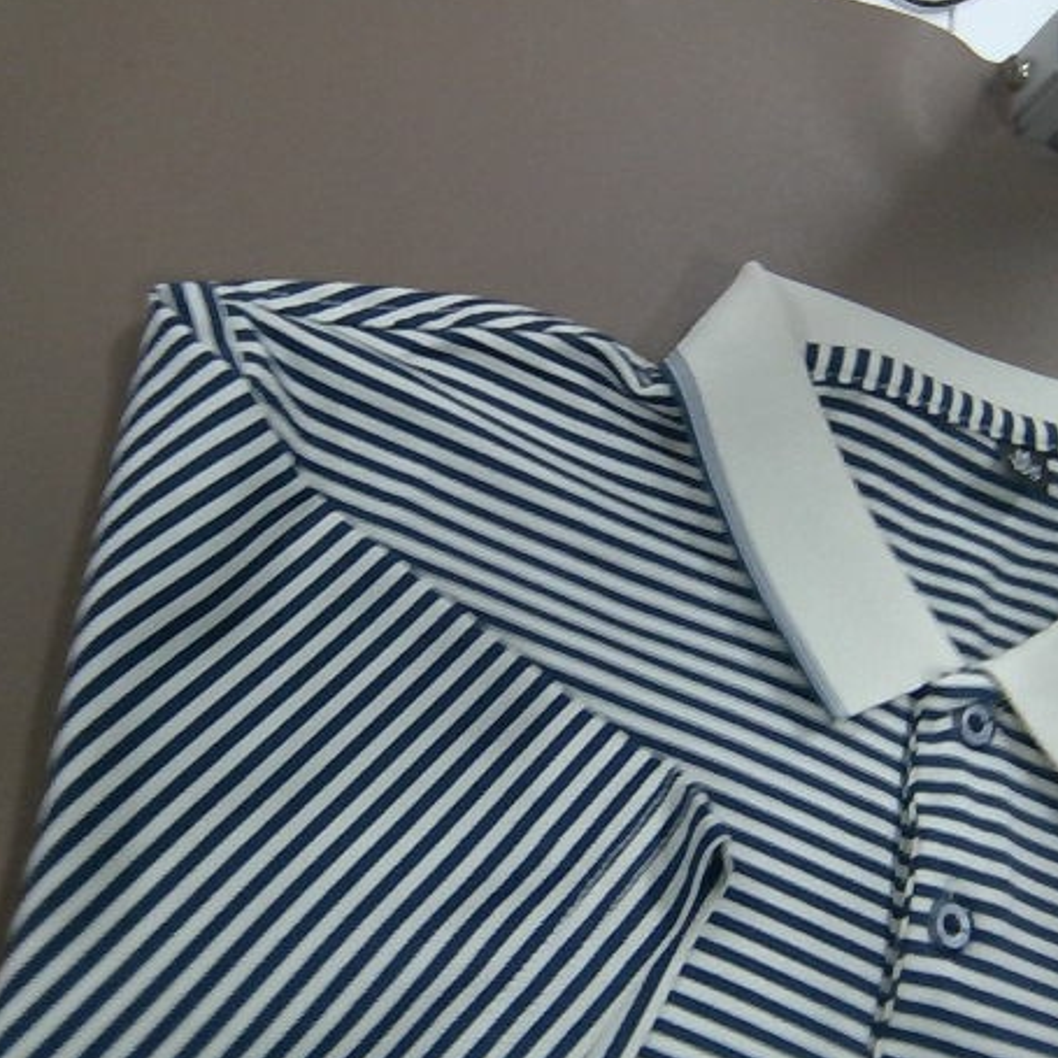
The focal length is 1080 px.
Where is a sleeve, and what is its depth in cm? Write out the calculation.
Position in the image: (347, 849)
Edges: (68, 679), (723, 846)
Size in pixels = sqrt((723 - 68)^2 + (846 - 679)^2) = 676 px
Physical size ≈ 13.9 cm
Depth = focal length * physical size / size in pixels = 1080 * 13.9 / 676 = 22.2 cm
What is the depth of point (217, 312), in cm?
24.8
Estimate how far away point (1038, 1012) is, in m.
0.25
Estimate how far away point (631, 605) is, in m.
0.26
